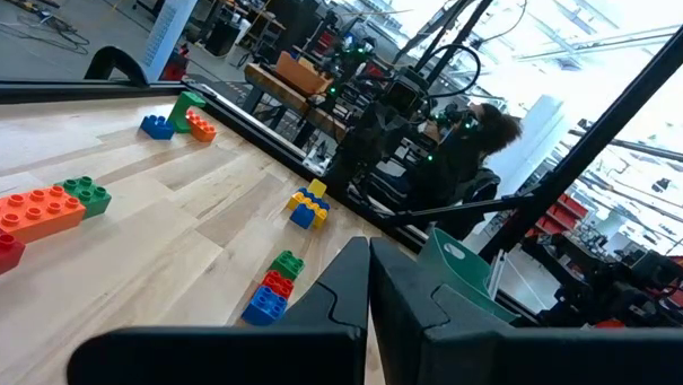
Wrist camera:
Could you estimate how far the spot at pixel (523, 67) is from the camera? Use a full sentence. Relative to the camera, the spot at pixel (523, 67) sits at a depth of 16.1 feet.
Guess how far the spot at pixel (182, 217) is from the lens. Use a full sentence. The estimated depth of the spot at pixel (182, 217) from the camera is 1.3 feet.
What's the distance from my viewpoint to the spot at pixel (632, 166)? Use a full sentence. The spot at pixel (632, 166) is at a depth of 14.8 feet.
How far into the scene is the spot at pixel (528, 36), counting from the camera? Use a full sentence. From the lens, the spot at pixel (528, 36) is about 15.7 feet away.
Find the depth of the spot at pixel (611, 9). Use a full sentence. The z-distance from the camera to the spot at pixel (611, 9) is 14.0 feet.
Find the distance between the spot at pixel (382, 17) and the camera. Use a full sentence. Along the camera's viewing axis, the spot at pixel (382, 17) is 16.0 feet out.
How far does the spot at pixel (596, 233) lie from the point of view of this shot? Use a full sentence. The distance between the lens and the spot at pixel (596, 233) is 15.2 feet.
how far the spot at pixel (523, 67) from the spot at pixel (382, 17)
Use a full sentence. The real-world distance between the spot at pixel (523, 67) and the spot at pixel (382, 17) is approximately 6.6 feet.
